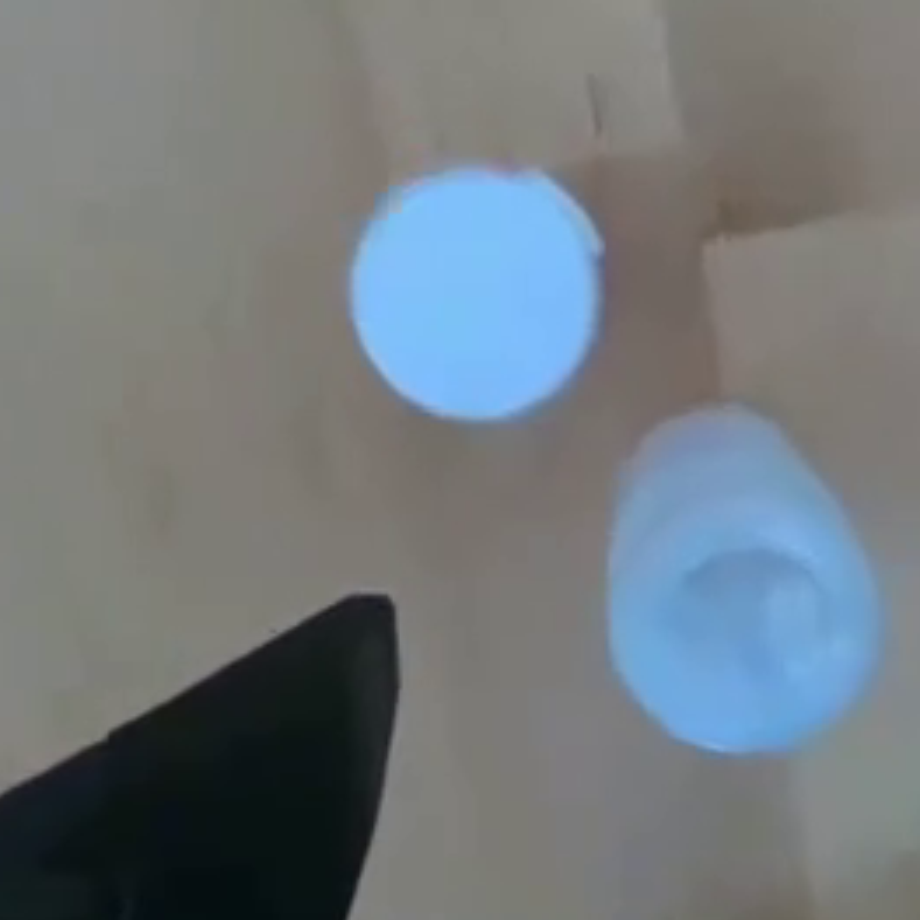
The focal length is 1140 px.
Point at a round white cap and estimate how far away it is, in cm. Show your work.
Location: (477, 288)
Opposite edges: (475, 169), (475, 418)
Span in the image = 418 - 169 = 249 px
True span ≈ 2.6 cm
Depth = focal length × true span / span in the image = 1140 × 2.6 / 249 = 11.9 cm
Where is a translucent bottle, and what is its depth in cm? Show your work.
Location: (739, 582)
Opposite edges: (610, 578), (872, 578)
Span in the image = 872 - 610 = 262 px
True span ≈ 3.0 cm
Depth = focal length × true span / span in the image = 1140 × 3.0 / 262 = 13.1 cm
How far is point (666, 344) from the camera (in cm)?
18.2
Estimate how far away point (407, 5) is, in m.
0.174
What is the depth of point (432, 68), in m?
0.175
